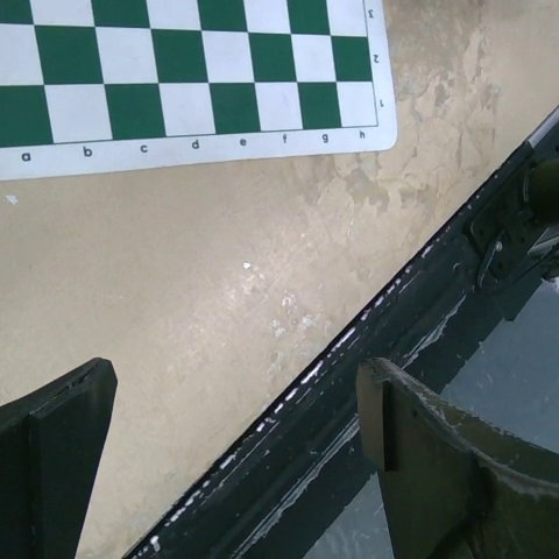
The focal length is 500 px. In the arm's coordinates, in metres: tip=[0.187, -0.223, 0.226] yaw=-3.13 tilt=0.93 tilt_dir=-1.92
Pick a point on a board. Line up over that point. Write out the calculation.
Board: pixel (98, 86)
Going straight down, the gripper lands at: (122, 324)
Offset right in the picture ≈ -0.019 m
Offset up in the picture ≈ 0.158 m
Picture right, in the arm's axes = (cos(yaw), sin(yaw)) = (cos(-3.13), sin(-3.13)) = (-1.000, -0.012)
Picture up, in the arm's axes = (-sin(yaw), cos(yaw)) = (0.012, -1.000)
Move = offset right · picture right + offset up · picture up = -0.019 · (-1.000, -0.012) + 0.158 · (0.012, -1.000) = (0.021, -0.158) m
Target = tip + move = (0.187, -0.223) + (0.021, -0.158) = (0.208, -0.381) m
Distance to move = √(0.021² + (-0.158)²) = 0.159 m
Lined up before moving (within 0.02 m)? 0.159 ≥ 0.02, so no
